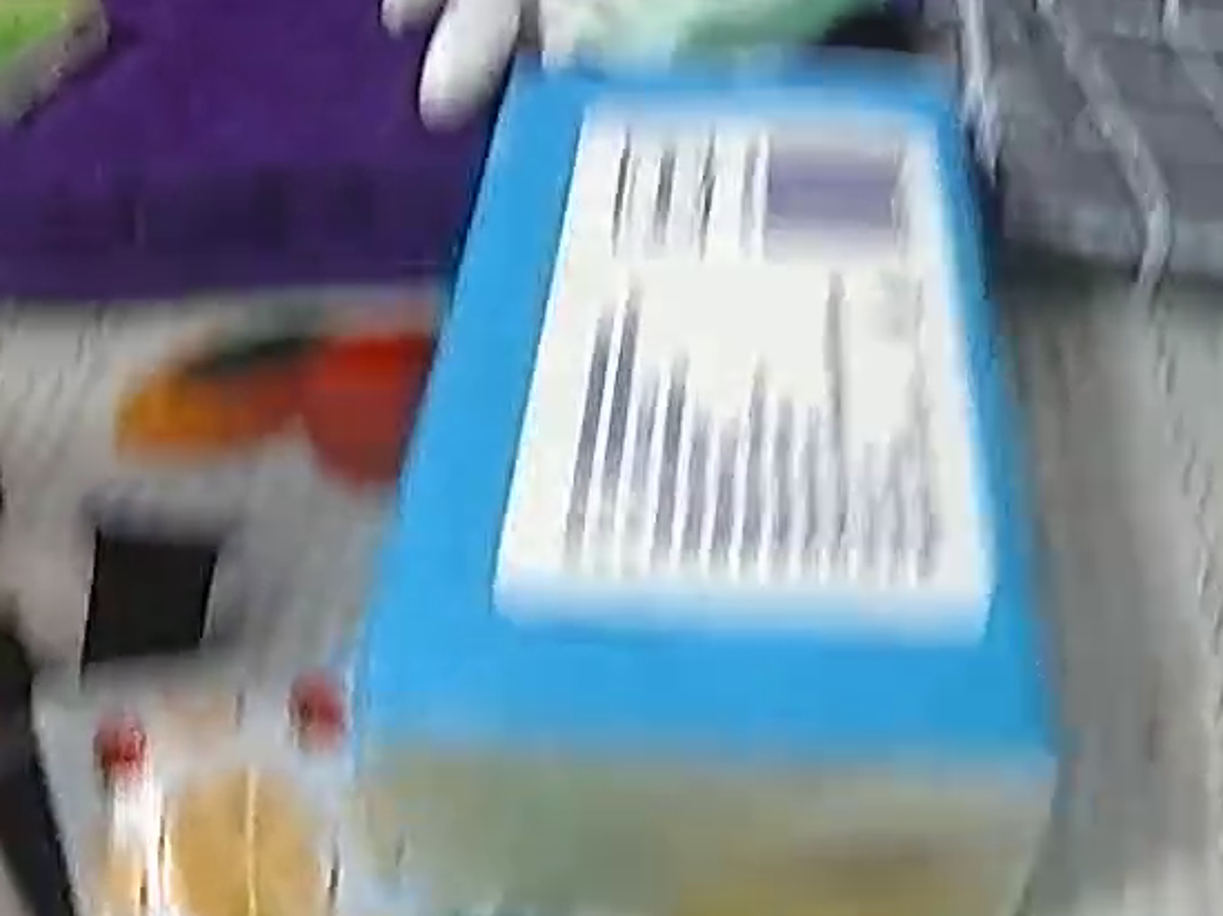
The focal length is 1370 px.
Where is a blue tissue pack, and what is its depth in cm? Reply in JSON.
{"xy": [706, 645], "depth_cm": 16.8}
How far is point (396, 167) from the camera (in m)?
0.28
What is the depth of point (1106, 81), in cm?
30.6
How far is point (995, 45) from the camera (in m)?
0.30
